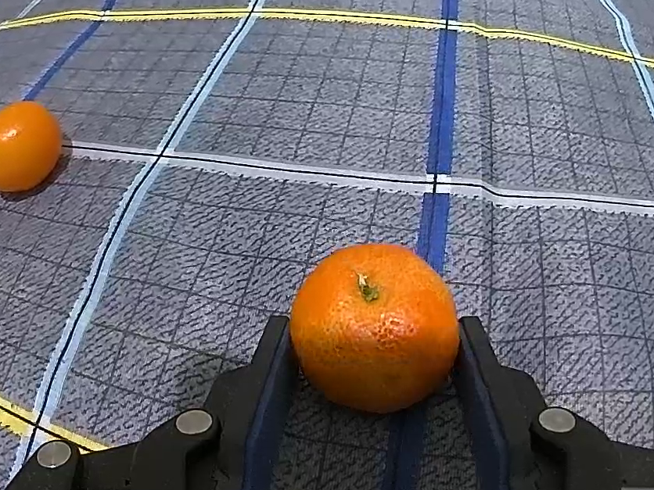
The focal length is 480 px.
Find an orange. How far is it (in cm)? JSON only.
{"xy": [372, 323], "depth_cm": 9.6}
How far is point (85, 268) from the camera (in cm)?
13.9
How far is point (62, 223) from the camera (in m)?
0.150
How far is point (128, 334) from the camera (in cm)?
12.5
